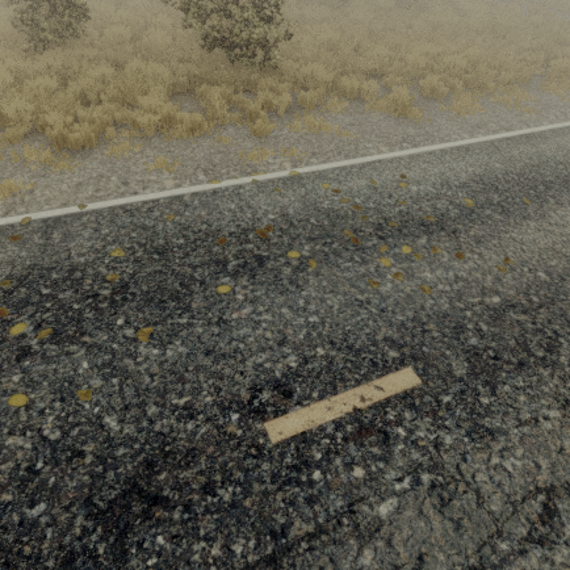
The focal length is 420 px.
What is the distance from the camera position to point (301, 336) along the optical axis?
4164mm

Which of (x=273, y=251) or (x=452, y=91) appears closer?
(x=273, y=251)

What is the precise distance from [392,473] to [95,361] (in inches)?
102

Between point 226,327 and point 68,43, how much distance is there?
29.3 ft

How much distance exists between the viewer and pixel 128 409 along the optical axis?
11.1 feet

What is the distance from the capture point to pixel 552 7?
67.6 feet

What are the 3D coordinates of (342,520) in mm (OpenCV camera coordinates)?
(371, 1614, 3136)

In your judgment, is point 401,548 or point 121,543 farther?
point 401,548

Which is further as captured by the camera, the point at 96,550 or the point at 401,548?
the point at 401,548

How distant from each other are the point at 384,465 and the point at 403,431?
36 centimetres

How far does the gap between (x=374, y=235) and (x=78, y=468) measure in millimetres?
4098

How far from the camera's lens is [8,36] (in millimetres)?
9438

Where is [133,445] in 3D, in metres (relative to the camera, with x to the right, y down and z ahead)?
(-1.17, 1.21, 3.20)

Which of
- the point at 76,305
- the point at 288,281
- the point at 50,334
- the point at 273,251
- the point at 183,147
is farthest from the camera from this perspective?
the point at 183,147

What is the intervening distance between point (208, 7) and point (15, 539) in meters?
8.92

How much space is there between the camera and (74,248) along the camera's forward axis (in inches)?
181

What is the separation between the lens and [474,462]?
3597mm

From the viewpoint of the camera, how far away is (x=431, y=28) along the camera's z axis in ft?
43.6

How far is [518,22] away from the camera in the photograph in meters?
14.7

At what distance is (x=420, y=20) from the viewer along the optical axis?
1341 cm

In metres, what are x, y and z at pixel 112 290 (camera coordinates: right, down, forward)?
(-1.81, 0.05, 4.22)

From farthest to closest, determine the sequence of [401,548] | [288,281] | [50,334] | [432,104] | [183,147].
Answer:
[432,104], [183,147], [288,281], [50,334], [401,548]

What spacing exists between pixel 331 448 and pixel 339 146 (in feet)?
18.6
